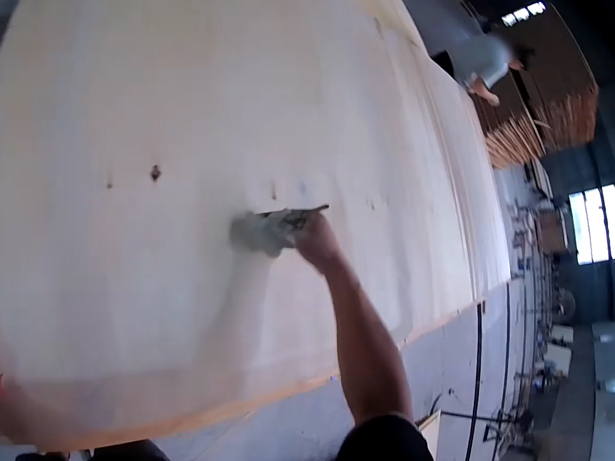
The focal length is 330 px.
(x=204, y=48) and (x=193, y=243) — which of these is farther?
(x=204, y=48)

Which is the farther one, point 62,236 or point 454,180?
point 454,180

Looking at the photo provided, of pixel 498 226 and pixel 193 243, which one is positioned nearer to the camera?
pixel 193 243

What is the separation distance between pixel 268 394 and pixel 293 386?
0.063 m

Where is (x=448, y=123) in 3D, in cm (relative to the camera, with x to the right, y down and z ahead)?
(70.6, -51.5, 143.8)

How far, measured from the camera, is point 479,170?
5.378 feet

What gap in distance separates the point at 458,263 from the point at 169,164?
110.5 cm

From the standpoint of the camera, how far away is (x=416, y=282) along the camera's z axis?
0.970m

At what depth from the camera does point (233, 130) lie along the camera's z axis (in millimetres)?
608

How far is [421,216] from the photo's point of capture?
1.046 m

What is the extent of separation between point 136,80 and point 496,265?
185.2 centimetres

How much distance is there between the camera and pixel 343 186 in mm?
802

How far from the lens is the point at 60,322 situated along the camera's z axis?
0.354 meters

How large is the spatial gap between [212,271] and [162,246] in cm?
9.7

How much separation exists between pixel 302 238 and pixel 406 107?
876 millimetres

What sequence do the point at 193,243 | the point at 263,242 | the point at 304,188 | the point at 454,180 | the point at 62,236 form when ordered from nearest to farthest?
the point at 62,236, the point at 193,243, the point at 263,242, the point at 304,188, the point at 454,180

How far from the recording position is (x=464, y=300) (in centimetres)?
121.5

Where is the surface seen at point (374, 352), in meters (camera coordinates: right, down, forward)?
(0.097, 0.166, 0.424)

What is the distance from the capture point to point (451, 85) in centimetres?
163.5

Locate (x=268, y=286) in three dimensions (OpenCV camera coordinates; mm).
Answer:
(-71, 103, 595)

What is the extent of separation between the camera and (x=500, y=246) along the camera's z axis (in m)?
1.722

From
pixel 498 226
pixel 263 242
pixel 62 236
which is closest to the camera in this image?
pixel 62 236

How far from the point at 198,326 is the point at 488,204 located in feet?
5.722
